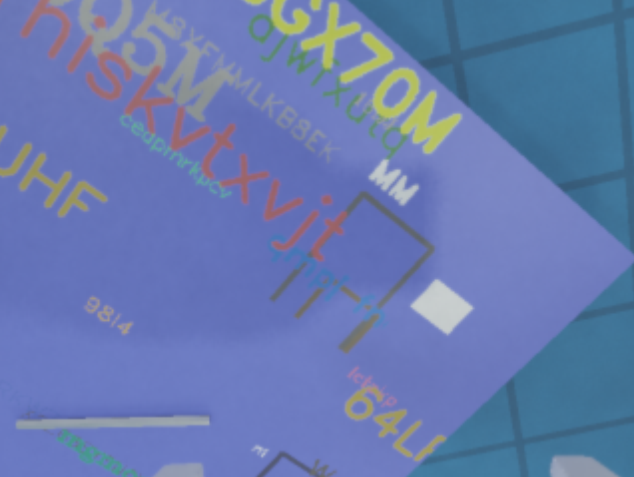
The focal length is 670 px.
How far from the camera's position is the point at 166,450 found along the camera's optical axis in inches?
7.78

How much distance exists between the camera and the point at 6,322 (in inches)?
7.23

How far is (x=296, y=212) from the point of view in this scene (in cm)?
17.3

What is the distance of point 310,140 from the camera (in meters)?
0.17

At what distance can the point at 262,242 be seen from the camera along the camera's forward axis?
17.6 centimetres

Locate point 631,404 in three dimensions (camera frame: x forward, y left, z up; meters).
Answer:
(0.219, -0.104, -0.055)

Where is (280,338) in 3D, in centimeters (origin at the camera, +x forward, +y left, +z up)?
(18.5, 1.0, -2.8)

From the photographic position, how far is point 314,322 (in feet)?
0.60

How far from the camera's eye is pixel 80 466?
7.87 inches

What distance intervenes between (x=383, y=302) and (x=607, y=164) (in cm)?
7.6

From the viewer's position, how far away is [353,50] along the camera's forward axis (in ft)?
0.52

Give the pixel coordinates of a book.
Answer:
[164,264]
